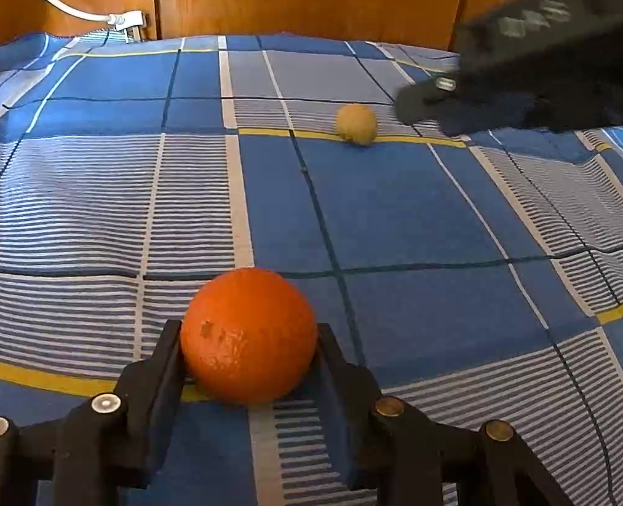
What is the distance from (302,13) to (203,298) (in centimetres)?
40.6

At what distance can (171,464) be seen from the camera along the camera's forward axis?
0.291 feet

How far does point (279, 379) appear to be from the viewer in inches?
3.78

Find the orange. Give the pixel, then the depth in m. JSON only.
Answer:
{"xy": [248, 336], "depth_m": 0.093}

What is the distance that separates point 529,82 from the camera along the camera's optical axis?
9.3 cm

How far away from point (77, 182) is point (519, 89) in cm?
19.4

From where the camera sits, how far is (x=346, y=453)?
7.0 cm

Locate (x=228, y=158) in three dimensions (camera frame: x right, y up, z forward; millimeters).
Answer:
(-44, 51, 195)

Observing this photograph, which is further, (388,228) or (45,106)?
(45,106)

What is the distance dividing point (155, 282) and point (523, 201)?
0.729ft

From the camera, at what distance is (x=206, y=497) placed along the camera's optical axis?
0.084 metres

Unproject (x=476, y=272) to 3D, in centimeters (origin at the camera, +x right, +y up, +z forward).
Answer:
(8.0, -1.0, 17.0)

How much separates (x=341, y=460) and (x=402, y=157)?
19.2 cm

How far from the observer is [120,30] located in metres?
0.315

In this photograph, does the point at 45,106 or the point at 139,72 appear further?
the point at 139,72

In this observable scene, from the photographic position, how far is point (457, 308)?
152 millimetres

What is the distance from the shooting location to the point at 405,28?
42.0 centimetres

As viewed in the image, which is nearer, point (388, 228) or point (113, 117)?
point (388, 228)
